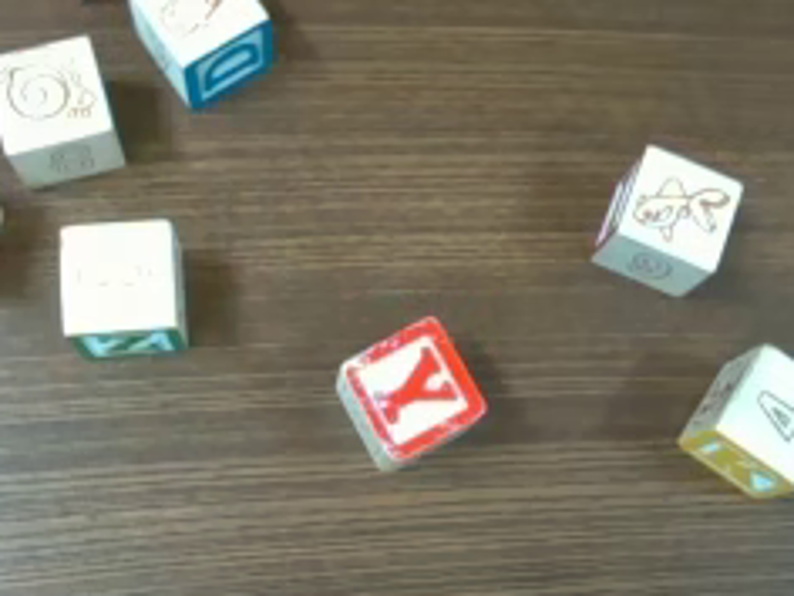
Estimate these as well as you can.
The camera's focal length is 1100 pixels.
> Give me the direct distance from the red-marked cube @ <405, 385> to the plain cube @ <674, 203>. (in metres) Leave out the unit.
0.094
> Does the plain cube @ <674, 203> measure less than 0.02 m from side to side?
No.
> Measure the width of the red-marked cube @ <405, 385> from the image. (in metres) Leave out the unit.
0.033
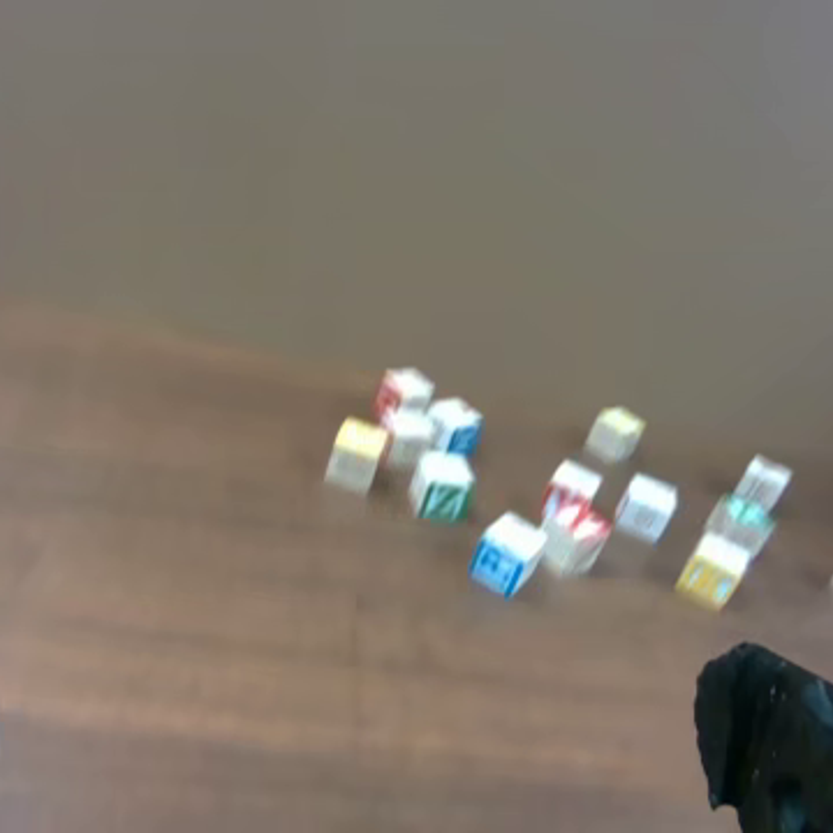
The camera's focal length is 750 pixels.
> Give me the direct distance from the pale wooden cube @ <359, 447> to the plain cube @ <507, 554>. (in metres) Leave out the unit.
0.116
